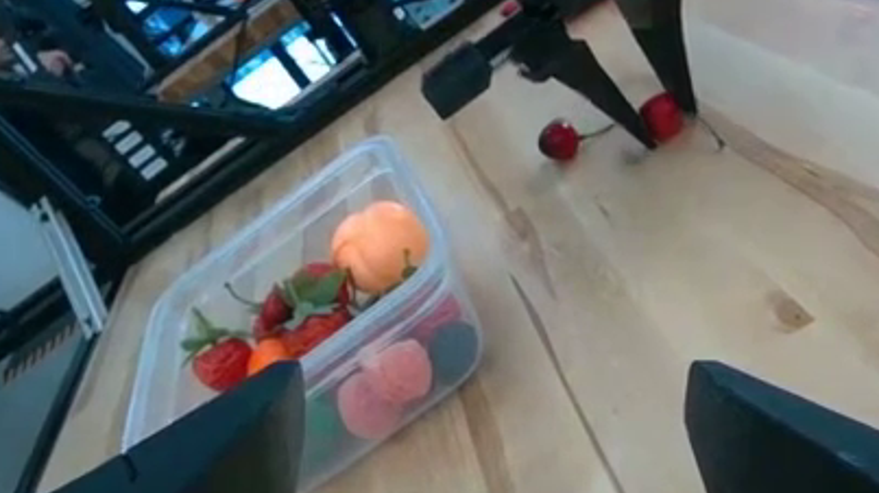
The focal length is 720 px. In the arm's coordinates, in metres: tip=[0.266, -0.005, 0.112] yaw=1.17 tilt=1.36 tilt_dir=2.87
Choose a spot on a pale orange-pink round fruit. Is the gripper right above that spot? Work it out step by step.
Pale orange-pink round fruit: at (380, 243)
Going straight down, the gripper lands: below the image
Error right in the image ≈ -0.105 m
Error up in the image ≈ 0.233 m
Image right, in the arm's axes = (cos(yaw), sin(yaw)) = (cos(1.17), sin(1.17)) = (0.390, 0.921)
Image up, in the arm's axes = (-sin(yaw), cos(yaw)) = (-0.921, 0.390)
Move = error right × image right + error up × image up = -0.105 × (0.390, 0.921) + 0.233 × (-0.921, 0.390) = (-0.256, -0.006) m
Goal = tip + move = (0.266, -0.005) + (-0.256, -0.006) = (0.010, -0.011) m
Distance to move = √((-0.256)² + (-0.006)²) = 0.256 m
Lined up (within 0.02 m)? 0.256 ≥ 0.02, so no
